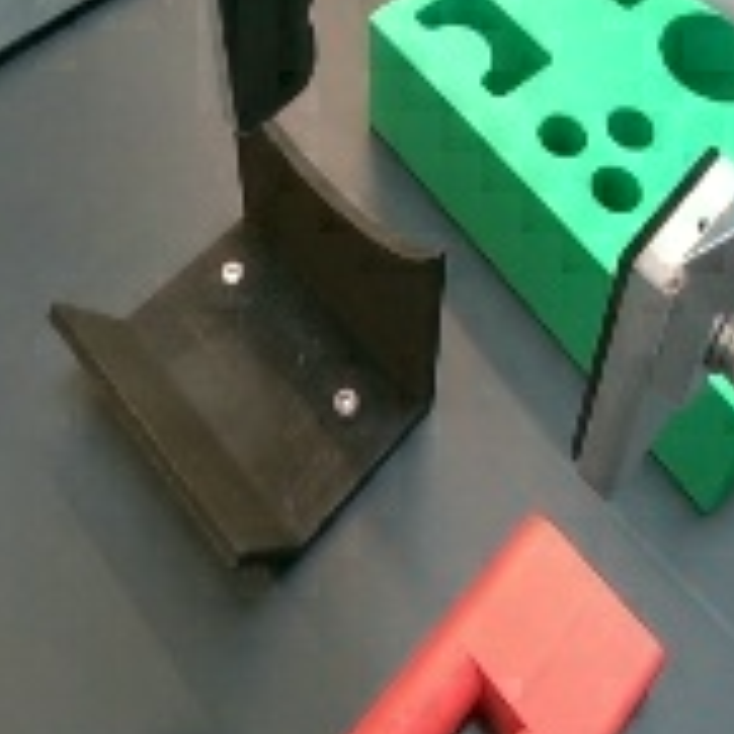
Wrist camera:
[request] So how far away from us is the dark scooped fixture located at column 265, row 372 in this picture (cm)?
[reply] 34.2 cm.
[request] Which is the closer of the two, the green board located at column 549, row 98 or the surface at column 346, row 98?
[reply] The green board located at column 549, row 98.
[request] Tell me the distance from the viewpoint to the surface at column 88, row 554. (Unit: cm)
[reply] 31.1 cm.
